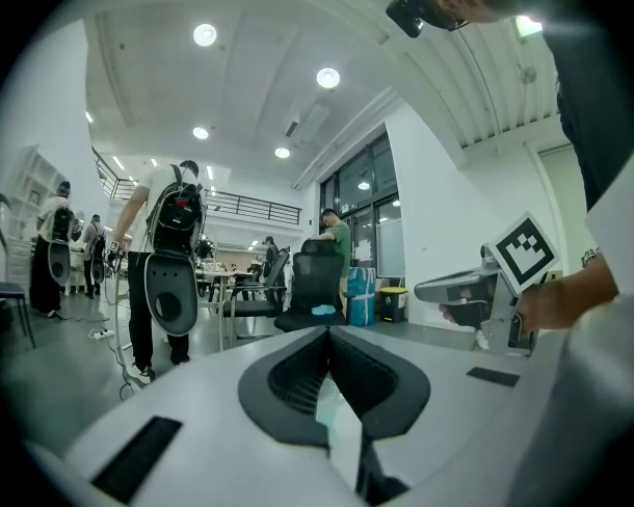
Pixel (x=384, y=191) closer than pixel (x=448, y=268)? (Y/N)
N
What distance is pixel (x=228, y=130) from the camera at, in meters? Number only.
3.76
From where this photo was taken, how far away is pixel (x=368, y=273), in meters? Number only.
2.22
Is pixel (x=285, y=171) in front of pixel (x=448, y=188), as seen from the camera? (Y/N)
N
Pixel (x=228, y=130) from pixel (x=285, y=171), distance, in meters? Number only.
2.55
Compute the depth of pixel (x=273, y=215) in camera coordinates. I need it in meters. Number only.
5.71
